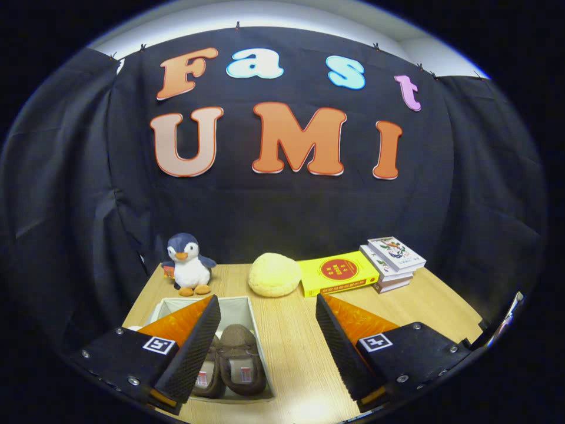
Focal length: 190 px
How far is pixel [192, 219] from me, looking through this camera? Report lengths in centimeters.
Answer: 77.0 centimeters
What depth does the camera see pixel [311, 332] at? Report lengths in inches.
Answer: 16.2 inches
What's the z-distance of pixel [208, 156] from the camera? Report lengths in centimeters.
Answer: 67.5 centimeters
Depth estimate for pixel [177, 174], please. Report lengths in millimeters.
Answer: 691 millimeters
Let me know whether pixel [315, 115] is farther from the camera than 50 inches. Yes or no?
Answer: No
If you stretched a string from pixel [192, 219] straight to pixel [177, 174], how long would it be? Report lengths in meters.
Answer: 0.233 meters
